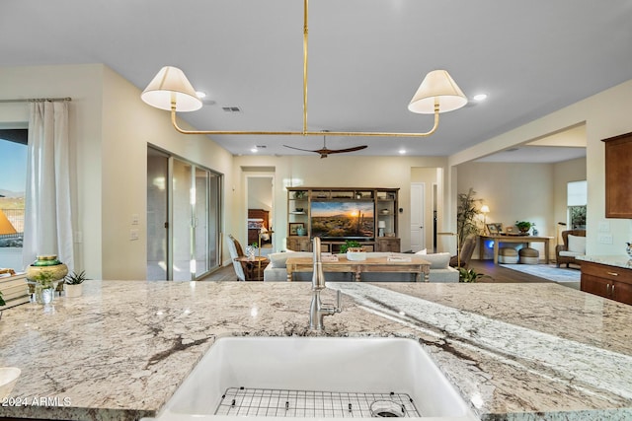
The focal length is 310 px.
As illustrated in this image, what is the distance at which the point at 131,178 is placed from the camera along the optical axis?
3.43 m

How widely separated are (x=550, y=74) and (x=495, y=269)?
4.88 m

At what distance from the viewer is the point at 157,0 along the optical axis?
2.05m

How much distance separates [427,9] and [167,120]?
11.3 ft

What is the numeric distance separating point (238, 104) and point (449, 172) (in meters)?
5.64

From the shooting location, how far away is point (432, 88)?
55.3 inches

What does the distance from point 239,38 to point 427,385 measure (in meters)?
2.65

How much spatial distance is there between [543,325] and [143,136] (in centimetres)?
401

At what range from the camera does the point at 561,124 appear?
4.13 meters

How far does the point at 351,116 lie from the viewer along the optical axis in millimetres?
4566

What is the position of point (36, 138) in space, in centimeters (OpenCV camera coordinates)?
(-258, -66, 288)

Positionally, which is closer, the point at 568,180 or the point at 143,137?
the point at 143,137

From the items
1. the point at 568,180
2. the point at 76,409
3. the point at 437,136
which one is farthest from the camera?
the point at 568,180

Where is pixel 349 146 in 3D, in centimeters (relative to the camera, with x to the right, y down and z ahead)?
(70, -136, 663)

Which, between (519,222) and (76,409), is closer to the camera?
(76,409)

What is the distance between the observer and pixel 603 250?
3504mm

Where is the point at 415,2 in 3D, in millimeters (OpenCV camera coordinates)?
(656, -1378, 2066)

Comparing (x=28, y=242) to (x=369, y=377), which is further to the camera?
(x=28, y=242)

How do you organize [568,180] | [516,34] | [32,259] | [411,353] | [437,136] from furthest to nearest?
[568,180] → [437,136] → [32,259] → [516,34] → [411,353]

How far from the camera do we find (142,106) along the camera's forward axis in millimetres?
3607

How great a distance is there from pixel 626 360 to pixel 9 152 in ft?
15.3

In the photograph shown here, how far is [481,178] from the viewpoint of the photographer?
27.7ft

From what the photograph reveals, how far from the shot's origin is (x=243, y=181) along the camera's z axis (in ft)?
26.3
